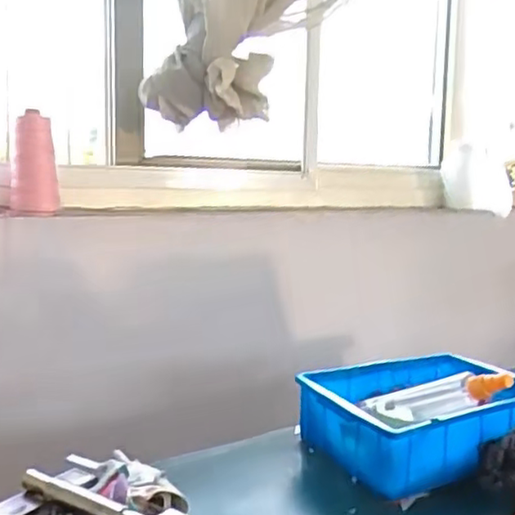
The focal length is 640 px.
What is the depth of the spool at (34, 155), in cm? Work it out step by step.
Endpoints: (35, 109), (35, 213)
True span ≈ 16.5 cm
Apparent span = 213 − 109 = 104 px
Depth = focal length × true span ÷ apparent span = 640 × 16.5 ÷ 104 = 101.5 cm
